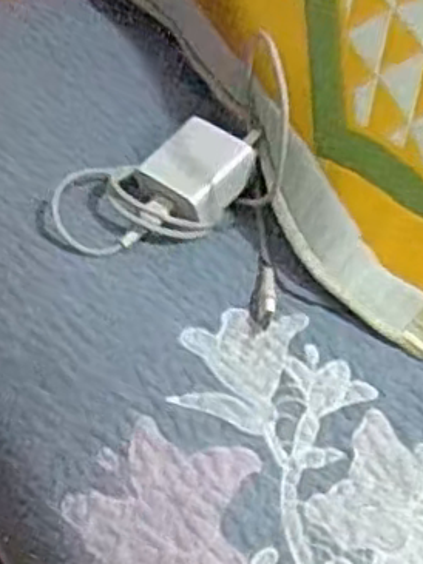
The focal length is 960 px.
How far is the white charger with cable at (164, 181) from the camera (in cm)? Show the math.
Edge pixels: (262, 30), (262, 328)
Real span ≈ 15.3 cm
Apparent span = 328 - 30 = 298 px
Distance = focal length · real span / apparent span = 960 · 15.3 / 298 = 49.3 cm
